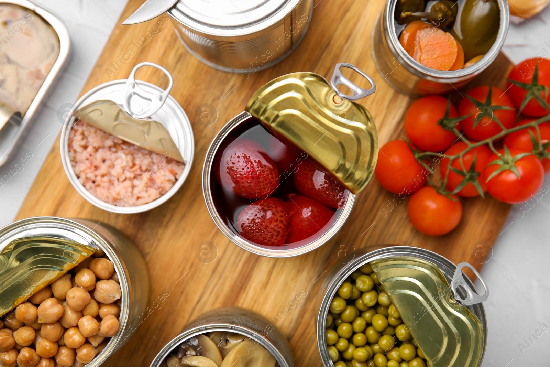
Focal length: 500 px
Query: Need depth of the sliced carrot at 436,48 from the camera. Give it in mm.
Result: I'd say 255 millimeters.
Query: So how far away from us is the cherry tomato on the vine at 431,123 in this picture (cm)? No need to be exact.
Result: Its depth is about 27 centimeters.
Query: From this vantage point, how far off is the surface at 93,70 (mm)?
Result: The camera is 291 millimeters from the surface at 93,70.
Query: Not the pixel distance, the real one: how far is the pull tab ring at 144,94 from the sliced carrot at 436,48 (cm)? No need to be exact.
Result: It's about 16 centimeters.
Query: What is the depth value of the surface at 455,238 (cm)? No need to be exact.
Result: It's roughly 29 centimeters from the lens.
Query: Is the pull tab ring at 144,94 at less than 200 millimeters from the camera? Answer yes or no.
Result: No.
